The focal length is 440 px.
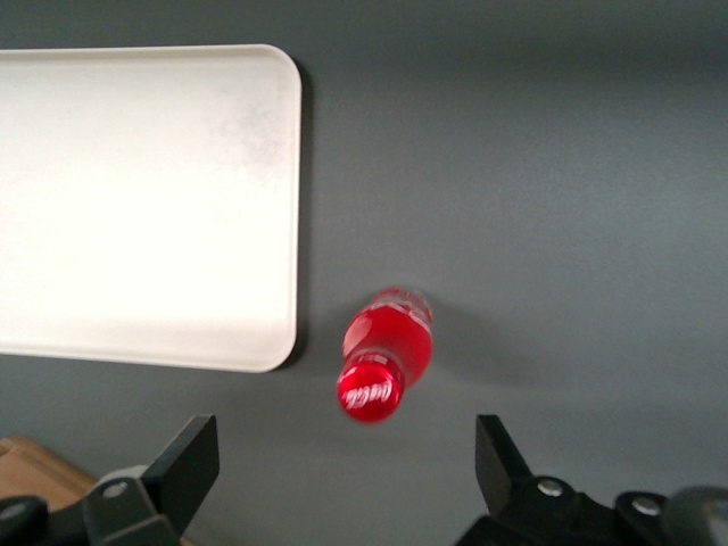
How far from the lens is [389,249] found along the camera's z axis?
1.157 feet

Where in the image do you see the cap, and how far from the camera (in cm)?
(370, 390), 17.8 cm

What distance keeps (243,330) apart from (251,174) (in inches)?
5.13

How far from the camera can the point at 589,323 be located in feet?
1.113

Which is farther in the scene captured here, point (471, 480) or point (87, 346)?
point (87, 346)

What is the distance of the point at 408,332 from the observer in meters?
0.231

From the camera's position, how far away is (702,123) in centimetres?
32.2

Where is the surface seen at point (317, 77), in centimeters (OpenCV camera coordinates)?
(-4.1, -15.7, 35.0)

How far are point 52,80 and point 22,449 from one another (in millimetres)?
329

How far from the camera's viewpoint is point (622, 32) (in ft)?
1.062

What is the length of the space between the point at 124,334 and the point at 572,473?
15.50 inches

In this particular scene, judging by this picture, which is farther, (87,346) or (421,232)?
(87,346)

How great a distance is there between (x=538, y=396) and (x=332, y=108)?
28.2cm

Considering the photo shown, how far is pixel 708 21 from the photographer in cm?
31.7

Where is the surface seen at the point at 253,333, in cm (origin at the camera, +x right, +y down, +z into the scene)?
(-9.8, 5.1, 36.9)

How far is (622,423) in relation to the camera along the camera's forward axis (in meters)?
0.341

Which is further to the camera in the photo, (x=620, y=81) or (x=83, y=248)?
(x=83, y=248)

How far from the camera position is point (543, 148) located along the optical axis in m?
0.335
